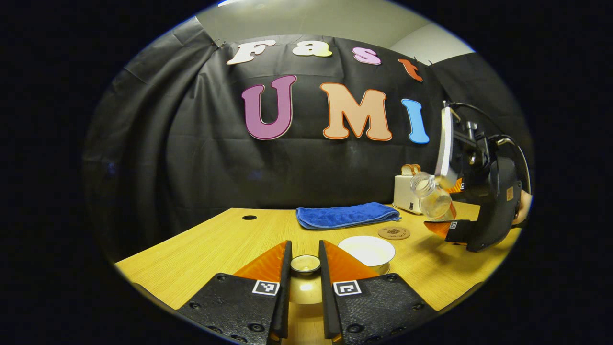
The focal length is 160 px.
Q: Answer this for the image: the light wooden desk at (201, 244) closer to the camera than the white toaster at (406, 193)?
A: yep
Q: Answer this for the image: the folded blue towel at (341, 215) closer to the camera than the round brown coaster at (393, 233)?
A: nope
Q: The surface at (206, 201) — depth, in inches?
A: 22.4 inches
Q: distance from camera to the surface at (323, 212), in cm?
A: 50.6 centimeters
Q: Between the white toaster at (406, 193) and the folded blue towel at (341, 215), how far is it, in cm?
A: 31.2 centimeters
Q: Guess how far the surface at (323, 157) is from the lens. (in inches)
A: 24.0 inches
